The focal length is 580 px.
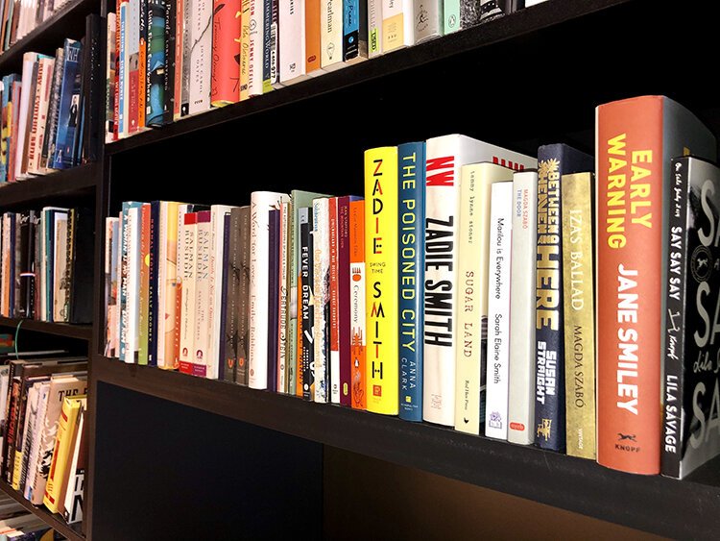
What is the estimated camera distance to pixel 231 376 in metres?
0.78

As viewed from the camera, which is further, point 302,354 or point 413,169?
point 302,354

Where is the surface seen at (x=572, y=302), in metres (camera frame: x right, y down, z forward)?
(0.17, 0.03, 0.47)

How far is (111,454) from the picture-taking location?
1049mm

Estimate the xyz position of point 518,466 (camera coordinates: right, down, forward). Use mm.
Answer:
(136, 168, 501)

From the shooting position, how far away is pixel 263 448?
4.03 ft

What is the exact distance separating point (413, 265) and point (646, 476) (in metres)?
0.27

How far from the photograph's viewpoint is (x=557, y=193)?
481mm

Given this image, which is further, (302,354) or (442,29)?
(302,354)

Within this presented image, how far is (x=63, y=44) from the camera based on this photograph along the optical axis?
4.26ft

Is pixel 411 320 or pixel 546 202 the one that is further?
pixel 411 320

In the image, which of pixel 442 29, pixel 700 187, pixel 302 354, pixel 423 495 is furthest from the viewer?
pixel 423 495

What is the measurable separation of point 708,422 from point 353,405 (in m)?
0.33

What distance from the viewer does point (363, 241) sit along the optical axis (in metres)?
0.63

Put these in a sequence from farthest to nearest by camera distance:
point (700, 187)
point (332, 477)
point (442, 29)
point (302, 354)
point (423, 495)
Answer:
point (332, 477)
point (423, 495)
point (302, 354)
point (442, 29)
point (700, 187)

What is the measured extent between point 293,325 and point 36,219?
0.95m

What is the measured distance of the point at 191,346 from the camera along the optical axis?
2.78 feet

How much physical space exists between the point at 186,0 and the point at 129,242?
387 millimetres

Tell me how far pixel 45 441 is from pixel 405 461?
3.14 ft

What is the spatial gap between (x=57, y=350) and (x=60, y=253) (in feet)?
1.71

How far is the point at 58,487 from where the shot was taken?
1.15 meters

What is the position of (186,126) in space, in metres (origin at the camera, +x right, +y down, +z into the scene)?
(-0.26, -0.21, 0.86)

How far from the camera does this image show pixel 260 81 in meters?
0.75
